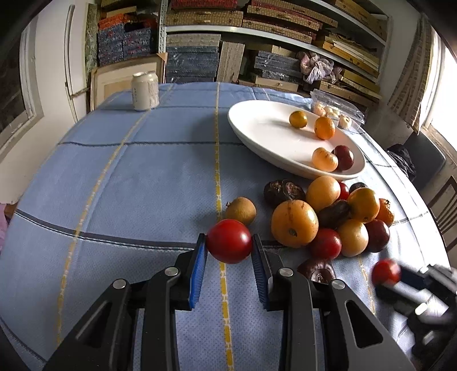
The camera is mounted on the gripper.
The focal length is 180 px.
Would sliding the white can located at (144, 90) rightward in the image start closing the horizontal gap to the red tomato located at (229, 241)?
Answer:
yes
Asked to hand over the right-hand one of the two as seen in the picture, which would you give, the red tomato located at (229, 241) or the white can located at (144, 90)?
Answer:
the red tomato
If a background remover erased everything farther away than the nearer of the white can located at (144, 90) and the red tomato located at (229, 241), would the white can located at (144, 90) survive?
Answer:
no
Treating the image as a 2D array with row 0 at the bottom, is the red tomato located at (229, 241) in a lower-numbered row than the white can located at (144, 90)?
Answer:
yes
